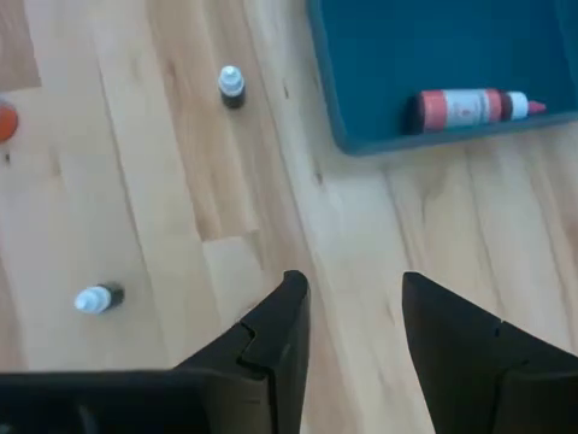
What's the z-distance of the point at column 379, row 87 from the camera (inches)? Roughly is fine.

About 13 in.

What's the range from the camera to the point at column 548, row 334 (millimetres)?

About 321 mm.

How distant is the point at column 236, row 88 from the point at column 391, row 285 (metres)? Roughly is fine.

About 0.20 m.

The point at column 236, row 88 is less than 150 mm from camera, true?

No.

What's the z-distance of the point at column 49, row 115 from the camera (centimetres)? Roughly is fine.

About 31 cm.

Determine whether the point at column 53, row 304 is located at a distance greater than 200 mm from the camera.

Yes.

